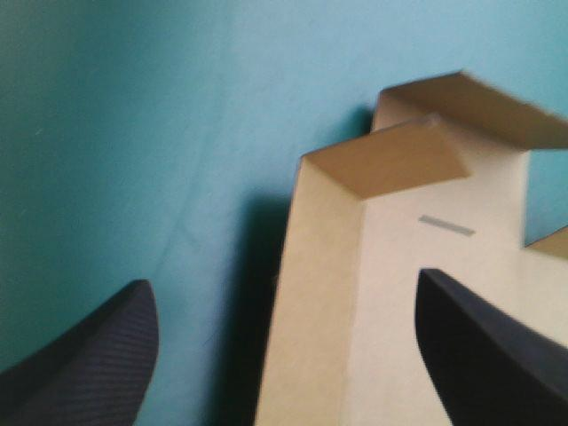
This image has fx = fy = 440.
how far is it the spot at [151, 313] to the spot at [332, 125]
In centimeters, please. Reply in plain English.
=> Estimated: 30.2 cm.
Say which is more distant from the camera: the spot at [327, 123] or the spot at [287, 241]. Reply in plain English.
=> The spot at [327, 123] is further away.
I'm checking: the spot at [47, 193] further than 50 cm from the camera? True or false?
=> False.
